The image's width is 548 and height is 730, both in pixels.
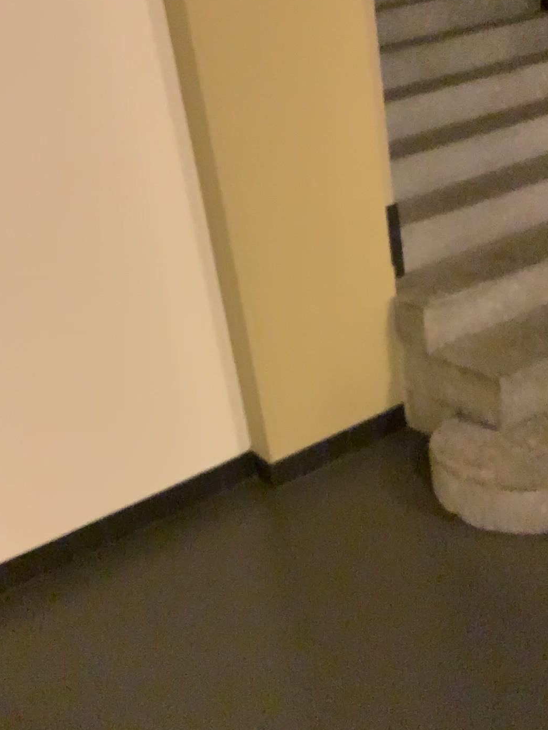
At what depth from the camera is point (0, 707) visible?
1986 mm

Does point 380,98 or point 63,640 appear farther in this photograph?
point 380,98

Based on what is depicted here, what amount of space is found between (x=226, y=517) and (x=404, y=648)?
0.78 meters

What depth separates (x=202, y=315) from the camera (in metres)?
2.49

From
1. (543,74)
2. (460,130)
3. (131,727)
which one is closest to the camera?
(131,727)

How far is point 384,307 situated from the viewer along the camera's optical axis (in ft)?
8.77

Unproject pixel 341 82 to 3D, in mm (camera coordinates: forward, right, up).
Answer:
(2390, 191, 803)

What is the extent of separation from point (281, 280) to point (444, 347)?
0.55 m

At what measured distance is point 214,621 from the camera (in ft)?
7.04

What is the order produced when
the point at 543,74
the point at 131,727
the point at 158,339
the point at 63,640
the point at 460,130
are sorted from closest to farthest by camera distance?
the point at 131,727
the point at 63,640
the point at 158,339
the point at 460,130
the point at 543,74

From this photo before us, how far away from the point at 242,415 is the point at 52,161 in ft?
3.15

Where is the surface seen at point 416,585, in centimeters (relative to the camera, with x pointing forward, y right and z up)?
(214, 35, -55)

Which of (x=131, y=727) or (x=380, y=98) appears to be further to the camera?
(x=380, y=98)

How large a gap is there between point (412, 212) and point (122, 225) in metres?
1.23

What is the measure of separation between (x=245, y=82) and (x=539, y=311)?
3.98 feet

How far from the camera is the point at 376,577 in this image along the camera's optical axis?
2193mm

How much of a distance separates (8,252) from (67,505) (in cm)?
75

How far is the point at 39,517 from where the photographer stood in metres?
2.40

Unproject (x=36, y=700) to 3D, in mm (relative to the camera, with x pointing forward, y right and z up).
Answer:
(1988, -546, -769)

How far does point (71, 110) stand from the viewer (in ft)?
7.03

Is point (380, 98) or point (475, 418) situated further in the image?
point (380, 98)

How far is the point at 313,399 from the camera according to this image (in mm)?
2656

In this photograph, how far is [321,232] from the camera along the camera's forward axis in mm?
2499
